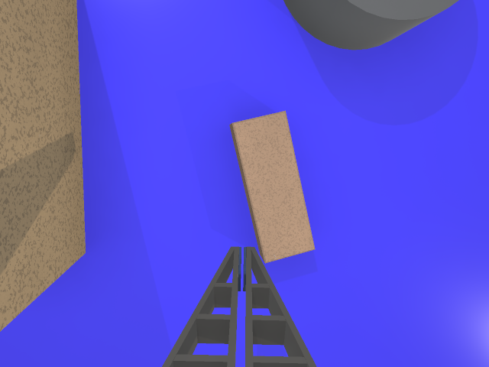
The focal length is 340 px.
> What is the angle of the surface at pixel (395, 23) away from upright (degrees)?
About 1°.
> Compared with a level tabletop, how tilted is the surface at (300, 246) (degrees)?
About 0°.
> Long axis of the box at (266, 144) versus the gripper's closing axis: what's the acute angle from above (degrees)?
About 76°.
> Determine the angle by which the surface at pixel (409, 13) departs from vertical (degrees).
About 90°.
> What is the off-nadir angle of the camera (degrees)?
About 10°.
